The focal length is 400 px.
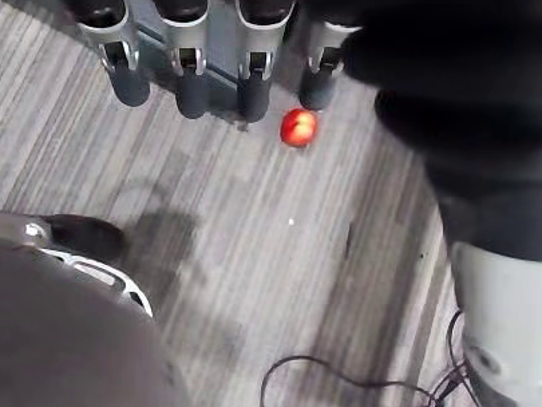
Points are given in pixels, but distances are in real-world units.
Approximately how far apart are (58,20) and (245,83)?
0.554 metres

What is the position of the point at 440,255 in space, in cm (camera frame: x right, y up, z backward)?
(33.3, -10.2, -83.4)

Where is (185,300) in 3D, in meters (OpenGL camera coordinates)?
(-0.133, -0.151, -0.619)

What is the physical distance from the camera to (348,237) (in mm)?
752

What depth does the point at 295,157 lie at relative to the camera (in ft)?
2.376

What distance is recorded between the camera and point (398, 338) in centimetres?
77.2

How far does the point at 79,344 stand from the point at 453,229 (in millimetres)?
120

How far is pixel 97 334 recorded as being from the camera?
0.144 m

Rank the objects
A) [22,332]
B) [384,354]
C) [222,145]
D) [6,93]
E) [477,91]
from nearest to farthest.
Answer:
[477,91]
[22,332]
[6,93]
[222,145]
[384,354]

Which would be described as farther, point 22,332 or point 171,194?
point 171,194

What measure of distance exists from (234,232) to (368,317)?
0.297 m

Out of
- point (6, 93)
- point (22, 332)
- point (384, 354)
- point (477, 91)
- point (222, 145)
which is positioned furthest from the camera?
point (384, 354)

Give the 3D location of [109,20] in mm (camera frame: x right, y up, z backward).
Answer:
(-47, 54, -117)

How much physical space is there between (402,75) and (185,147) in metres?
0.601

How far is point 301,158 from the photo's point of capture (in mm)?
729

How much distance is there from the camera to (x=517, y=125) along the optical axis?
0.208ft

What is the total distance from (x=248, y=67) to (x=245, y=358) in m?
0.577

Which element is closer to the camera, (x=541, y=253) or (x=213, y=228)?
(x=541, y=253)

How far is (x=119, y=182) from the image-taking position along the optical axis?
595 mm

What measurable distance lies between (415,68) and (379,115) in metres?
0.022

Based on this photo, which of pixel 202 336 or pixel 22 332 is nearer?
pixel 22 332

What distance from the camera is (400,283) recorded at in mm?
787

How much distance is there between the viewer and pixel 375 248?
773 millimetres
